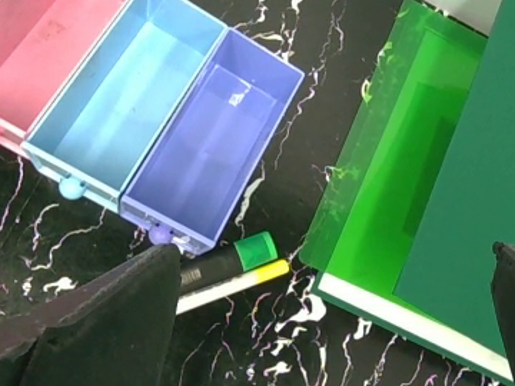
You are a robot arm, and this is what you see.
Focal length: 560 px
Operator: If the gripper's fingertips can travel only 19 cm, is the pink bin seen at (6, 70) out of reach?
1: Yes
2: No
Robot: 1
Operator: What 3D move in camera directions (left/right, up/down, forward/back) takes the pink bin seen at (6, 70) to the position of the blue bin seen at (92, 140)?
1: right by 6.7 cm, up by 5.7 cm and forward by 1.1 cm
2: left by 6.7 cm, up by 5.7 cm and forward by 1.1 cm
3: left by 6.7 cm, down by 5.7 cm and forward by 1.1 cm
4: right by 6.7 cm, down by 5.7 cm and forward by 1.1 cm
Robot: 4
